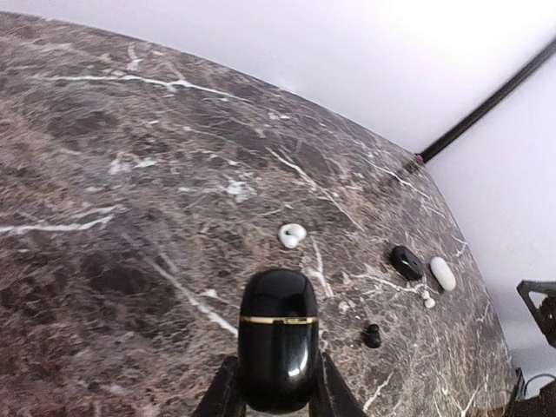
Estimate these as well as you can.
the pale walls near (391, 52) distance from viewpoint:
0.505m
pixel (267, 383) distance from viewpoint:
0.065m
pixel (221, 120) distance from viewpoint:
0.338m
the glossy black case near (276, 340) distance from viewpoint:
0.067m
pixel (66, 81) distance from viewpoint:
0.231m
